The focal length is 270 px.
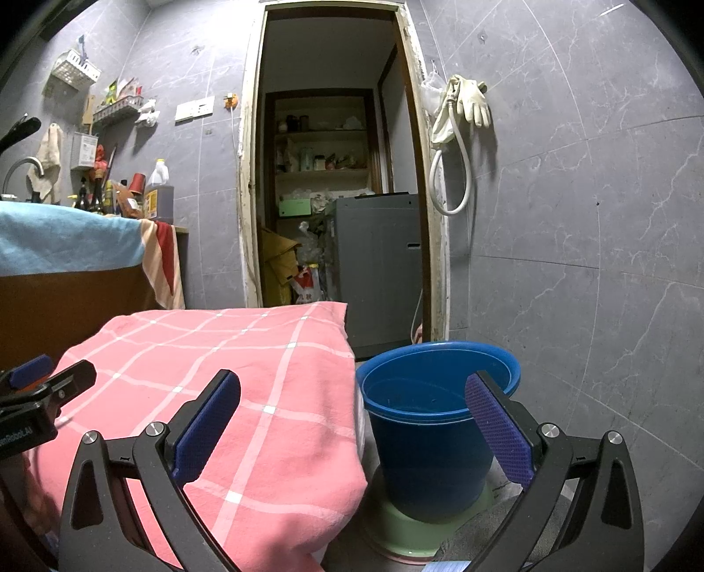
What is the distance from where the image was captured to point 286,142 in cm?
198.1

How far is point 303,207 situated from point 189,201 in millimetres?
1208

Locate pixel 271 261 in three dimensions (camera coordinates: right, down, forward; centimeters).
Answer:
(-53.7, -22.3, 179.8)

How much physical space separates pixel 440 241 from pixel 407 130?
994 millimetres

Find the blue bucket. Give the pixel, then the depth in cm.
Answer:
(434,423), 27.5 cm

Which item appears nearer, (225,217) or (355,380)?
(355,380)

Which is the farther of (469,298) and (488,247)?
(469,298)

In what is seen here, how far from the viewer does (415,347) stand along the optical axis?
0.522 metres

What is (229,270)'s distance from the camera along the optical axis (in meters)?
0.895

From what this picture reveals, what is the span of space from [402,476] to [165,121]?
1.351 meters

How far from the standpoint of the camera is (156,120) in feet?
2.377

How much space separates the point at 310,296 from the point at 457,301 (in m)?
1.081

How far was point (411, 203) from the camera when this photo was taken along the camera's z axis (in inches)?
52.37

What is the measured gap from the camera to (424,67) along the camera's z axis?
0.840 metres

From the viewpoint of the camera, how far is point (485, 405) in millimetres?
90

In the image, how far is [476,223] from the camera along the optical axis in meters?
0.904

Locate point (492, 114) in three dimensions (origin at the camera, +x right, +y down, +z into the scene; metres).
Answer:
(0.472, -0.591, 0.656)

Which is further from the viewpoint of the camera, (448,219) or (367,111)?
(367,111)
